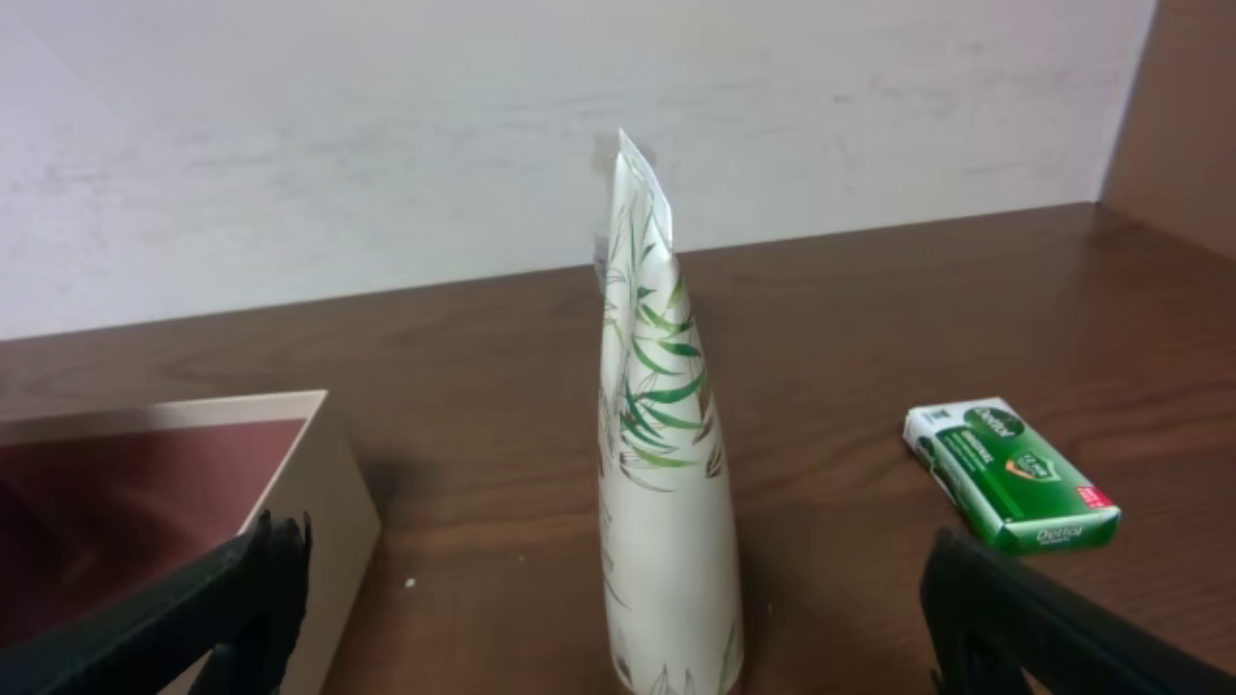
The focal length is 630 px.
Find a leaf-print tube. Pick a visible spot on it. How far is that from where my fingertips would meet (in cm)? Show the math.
Where the fingertips would meet: pixel (611, 575), depth ≈ 9.5 cm
Leaf-print tube: pixel (667, 510), depth ≈ 17.6 cm
Ahead = object depth − fingertip depth = 17.6 − 9.5 = 8.1 cm
Right of the fingertips ≈ 1.6 cm
Down from the fingertips ≈ 1.2 cm
Straight-line distance = √(ahead² + right² + down²) = √(8.1² + 1.6² + 1.2²) = 8.3 cm
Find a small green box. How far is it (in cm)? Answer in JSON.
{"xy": [1032, 504], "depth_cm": 27.4}
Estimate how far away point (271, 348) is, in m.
0.529
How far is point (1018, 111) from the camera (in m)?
0.563
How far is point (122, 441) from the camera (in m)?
0.294
